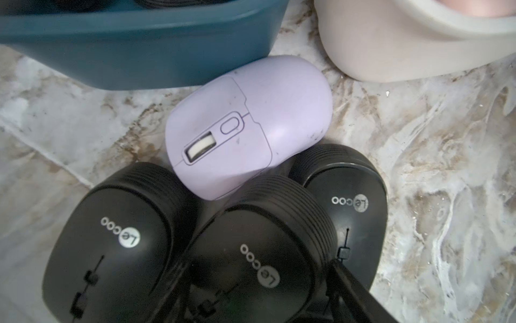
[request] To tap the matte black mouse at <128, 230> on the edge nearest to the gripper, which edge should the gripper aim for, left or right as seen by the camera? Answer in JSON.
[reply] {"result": "right"}
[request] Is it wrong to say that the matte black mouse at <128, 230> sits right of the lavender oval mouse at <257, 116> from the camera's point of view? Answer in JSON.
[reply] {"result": "yes"}
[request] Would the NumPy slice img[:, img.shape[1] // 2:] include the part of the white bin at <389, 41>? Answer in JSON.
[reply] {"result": "yes"}
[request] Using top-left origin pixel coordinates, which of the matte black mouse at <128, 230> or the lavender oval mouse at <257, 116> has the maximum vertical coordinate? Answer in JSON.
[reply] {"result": "the matte black mouse"}
